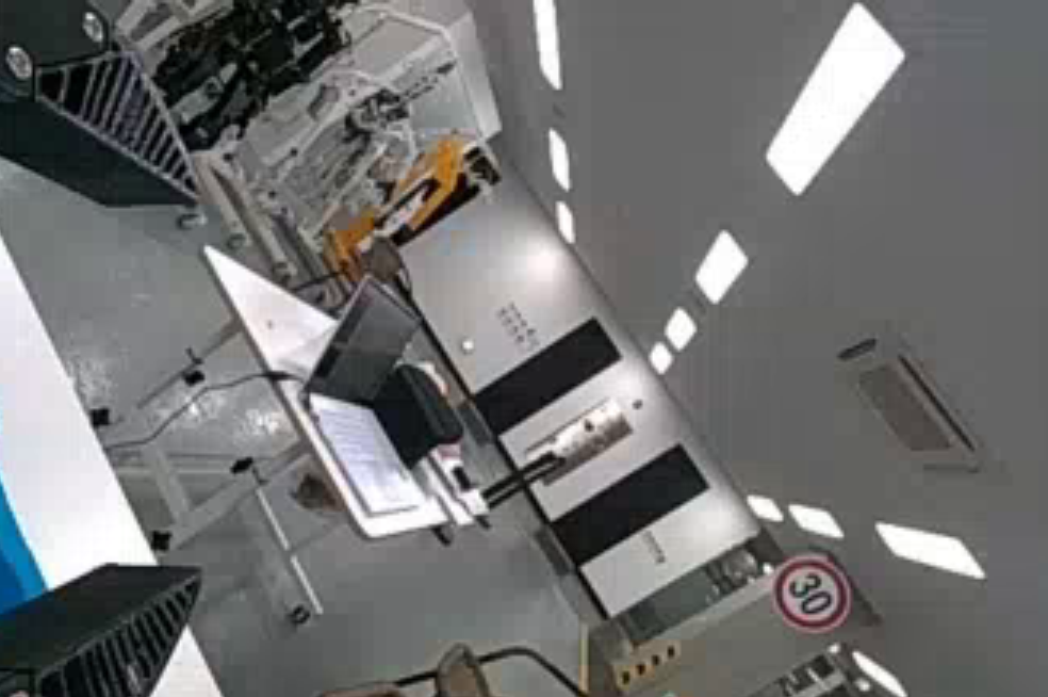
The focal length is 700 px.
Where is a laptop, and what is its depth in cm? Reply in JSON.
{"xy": [378, 324], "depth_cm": 133.1}
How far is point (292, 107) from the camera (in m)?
5.038
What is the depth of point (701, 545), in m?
9.041
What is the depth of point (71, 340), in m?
2.073
